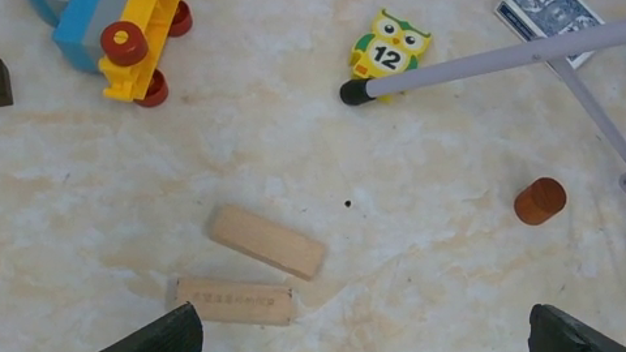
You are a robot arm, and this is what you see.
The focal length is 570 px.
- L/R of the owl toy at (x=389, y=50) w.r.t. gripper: Right
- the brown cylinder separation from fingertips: 12 in
